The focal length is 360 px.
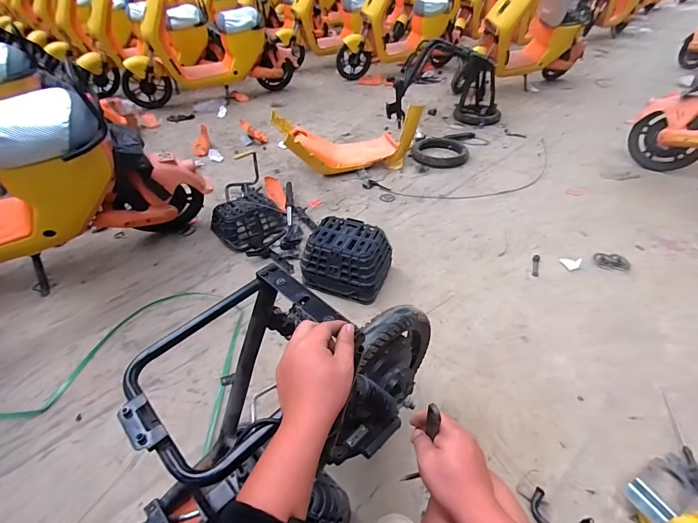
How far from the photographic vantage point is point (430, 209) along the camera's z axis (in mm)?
1901

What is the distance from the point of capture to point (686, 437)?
100.6cm

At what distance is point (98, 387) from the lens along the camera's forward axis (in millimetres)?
1114

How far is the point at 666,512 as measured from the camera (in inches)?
33.24

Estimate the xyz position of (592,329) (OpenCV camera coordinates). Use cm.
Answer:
(86.1, 23.9, 128.4)

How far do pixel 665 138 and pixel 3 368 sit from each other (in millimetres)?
3129

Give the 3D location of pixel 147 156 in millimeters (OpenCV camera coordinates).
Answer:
(-780, -406, 1404)

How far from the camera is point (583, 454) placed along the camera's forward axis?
96.6 centimetres

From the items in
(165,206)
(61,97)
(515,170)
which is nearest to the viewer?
(61,97)

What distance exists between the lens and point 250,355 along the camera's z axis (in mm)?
664

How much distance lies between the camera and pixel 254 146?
2537 millimetres

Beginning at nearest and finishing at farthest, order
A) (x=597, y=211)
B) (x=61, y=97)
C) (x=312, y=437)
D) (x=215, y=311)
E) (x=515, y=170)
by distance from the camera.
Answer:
(x=312, y=437) < (x=215, y=311) < (x=61, y=97) < (x=597, y=211) < (x=515, y=170)

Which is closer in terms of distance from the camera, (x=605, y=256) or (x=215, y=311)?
(x=215, y=311)

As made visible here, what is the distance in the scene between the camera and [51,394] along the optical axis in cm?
108.6

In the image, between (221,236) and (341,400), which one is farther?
(221,236)

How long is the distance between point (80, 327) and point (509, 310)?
5.068ft

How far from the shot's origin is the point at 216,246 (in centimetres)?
165.5

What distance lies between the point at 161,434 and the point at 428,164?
2.14 meters

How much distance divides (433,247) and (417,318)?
2.874 feet

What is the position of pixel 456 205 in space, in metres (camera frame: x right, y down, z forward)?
(0.567, -0.295, 1.922)

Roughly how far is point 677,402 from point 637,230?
0.95 m

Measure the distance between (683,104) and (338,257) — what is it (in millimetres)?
2061

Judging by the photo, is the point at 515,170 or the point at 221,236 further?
the point at 515,170
